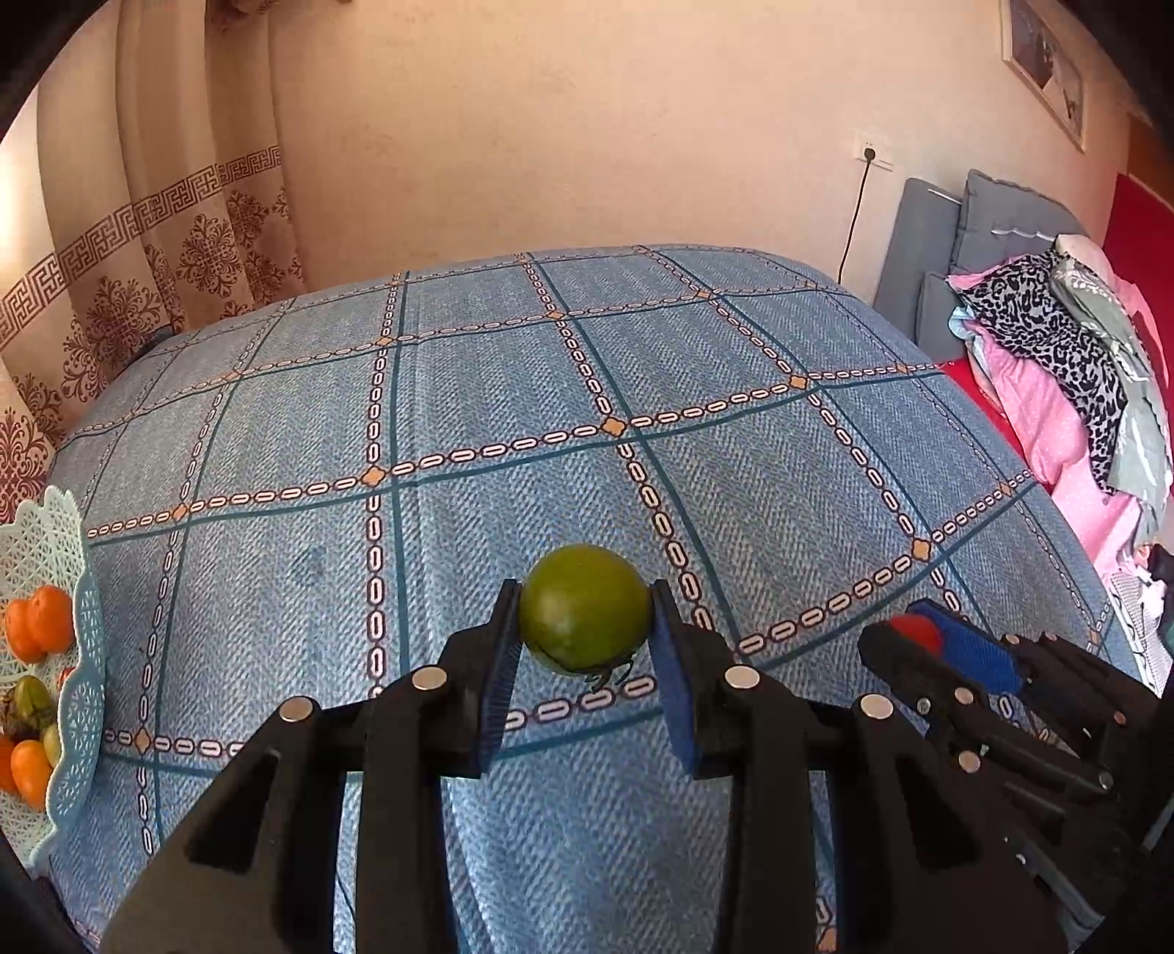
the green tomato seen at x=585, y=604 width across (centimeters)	3.2
